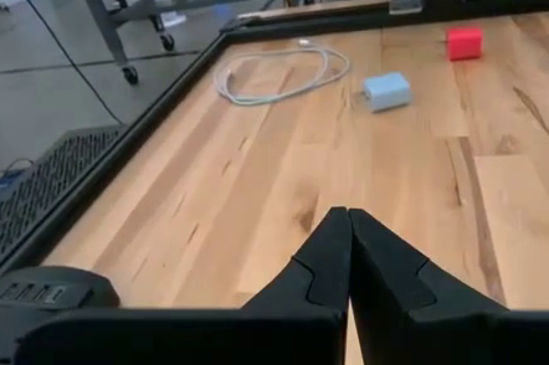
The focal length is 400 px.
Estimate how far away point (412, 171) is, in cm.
35.9
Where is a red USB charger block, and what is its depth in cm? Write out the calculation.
Pixel: (465, 37)
Endpoints: (446, 44), (481, 44)
Span in the image = 481 - 446 = 35 px
Actual span ≈ 4.3 cm
Distance = focal length × actual span / span in the image = 400 × 4.3 / 35 = 49.1 cm
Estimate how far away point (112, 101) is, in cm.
259.9
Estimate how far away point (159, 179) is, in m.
0.420
